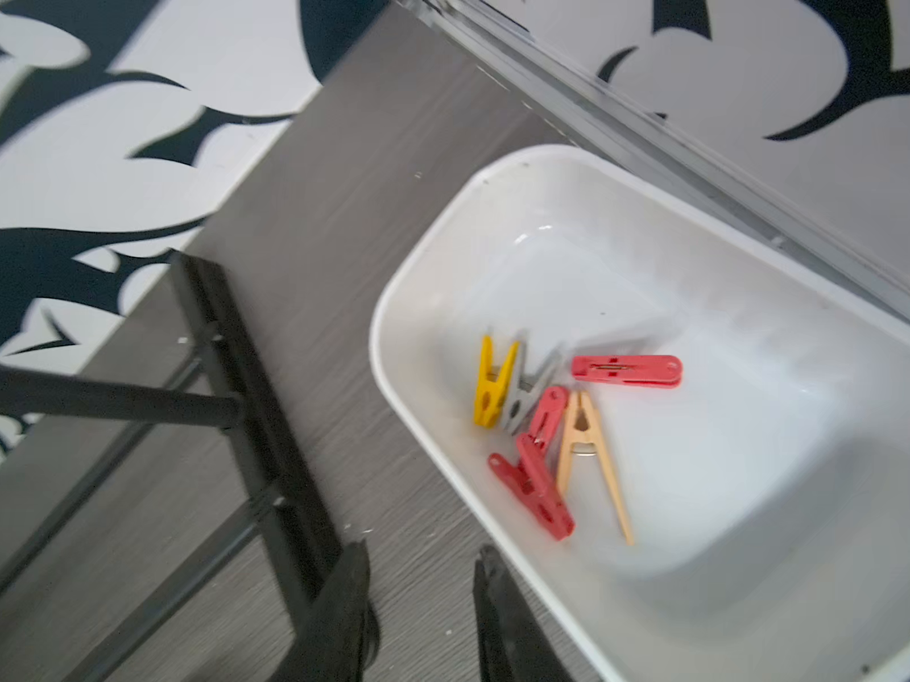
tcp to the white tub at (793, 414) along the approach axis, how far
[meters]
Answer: About 0.095 m
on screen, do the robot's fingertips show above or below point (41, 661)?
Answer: Above
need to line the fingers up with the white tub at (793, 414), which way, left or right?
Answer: Right
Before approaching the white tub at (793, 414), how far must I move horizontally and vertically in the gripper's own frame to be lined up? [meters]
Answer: Right 0.179 m, down 0.026 m
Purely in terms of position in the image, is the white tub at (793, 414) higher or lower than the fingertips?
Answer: Higher
